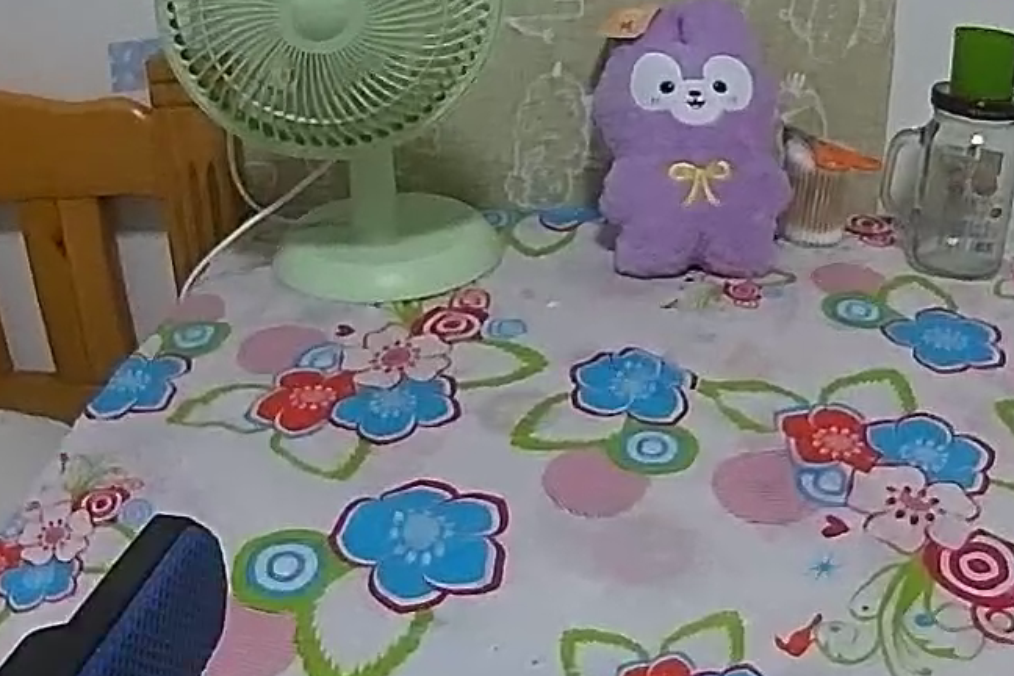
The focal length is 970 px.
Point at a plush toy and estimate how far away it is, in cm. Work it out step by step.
Position in the image: (692, 140)
Edges: (596, 149), (783, 131)
Size in pixels = sqrt((783 - 596)^2 + (149 - 131)^2) = 188 px
True size ≈ 14.0 cm
Distance from the camera = focal length * true size / size in pixels = 970 * 14.0 / 188 = 72.2 cm
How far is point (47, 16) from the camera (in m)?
0.72
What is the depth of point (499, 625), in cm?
37.3
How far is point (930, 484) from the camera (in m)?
0.47
